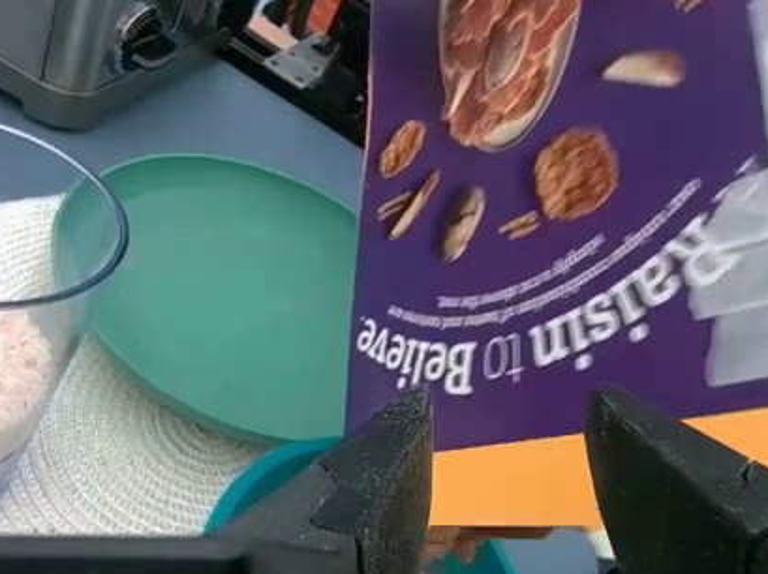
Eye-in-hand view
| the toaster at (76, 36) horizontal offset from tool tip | 261 mm left |
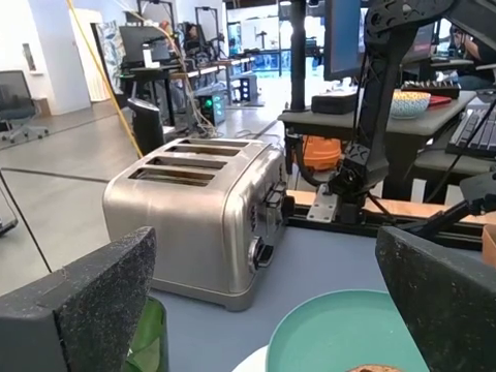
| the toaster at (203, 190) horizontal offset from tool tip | 62 mm left |
